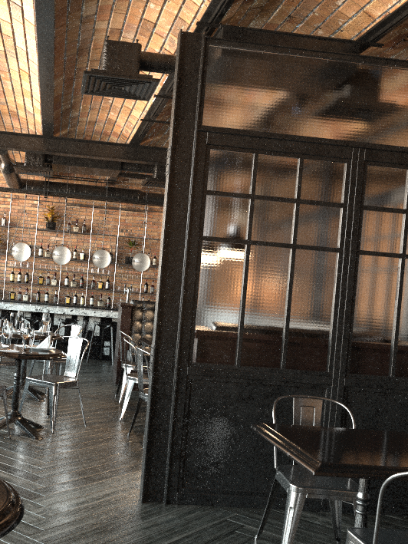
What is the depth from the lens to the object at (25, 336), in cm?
603.7
